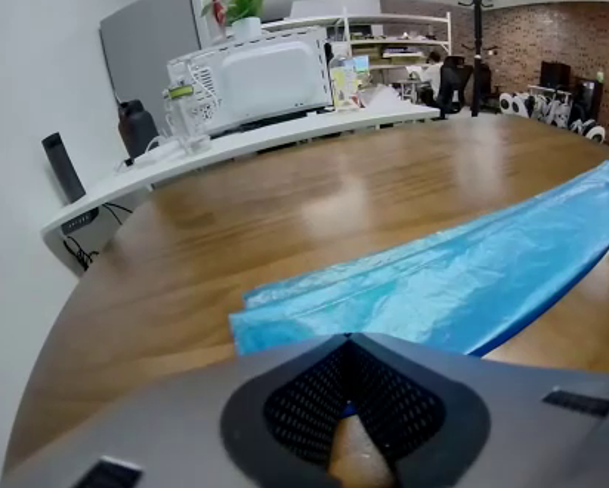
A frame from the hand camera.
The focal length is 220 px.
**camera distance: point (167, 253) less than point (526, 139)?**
yes

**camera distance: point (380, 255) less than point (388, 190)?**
yes

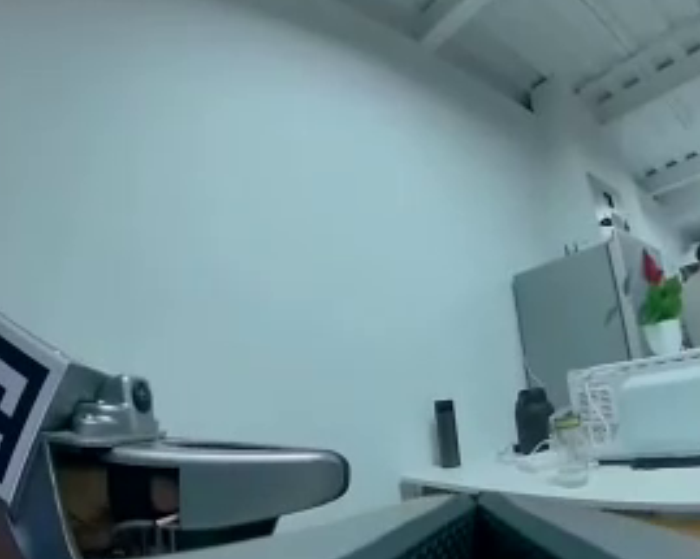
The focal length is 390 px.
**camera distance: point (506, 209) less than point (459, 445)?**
no

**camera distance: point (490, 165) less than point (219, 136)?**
no

